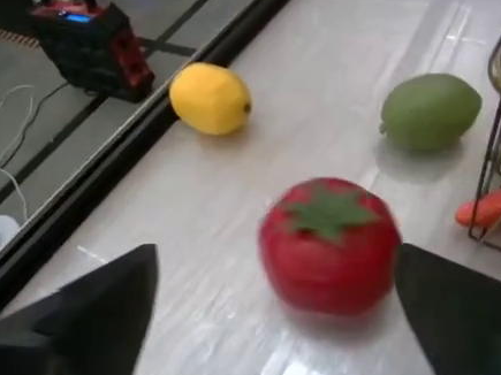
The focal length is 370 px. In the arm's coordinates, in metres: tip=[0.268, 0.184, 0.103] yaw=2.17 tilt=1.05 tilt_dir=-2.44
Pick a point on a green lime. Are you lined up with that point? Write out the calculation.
Green lime: at (431, 109)
Going straight down, the gripper lands at: (300, 366)
Gap right in the image ~ 0.096 m
Gap up in the image ~ 0.130 m
Image right, in the arm's axes = (cos(yaw), sin(yaw)) = (cos(2.17), sin(2.17)) = (-0.564, 0.826)
Image up, in the arm's axes = (-sin(yaw), cos(yaw)) = (-0.826, -0.564)
Move = gap right * image right + gap up * image up = 0.096 * (-0.564, 0.826) + 0.130 * (-0.826, -0.564) = (-0.162, 0.006) m
Goal = tip + move = (0.268, 0.184) + (-0.162, 0.006) = (0.106, 0.190) m
Length of the move = sqrt((-0.162)**2 + 0.006**2) = 0.162 m
Lined up (within 0.02 m)? 0.162 >= 0.02, so no
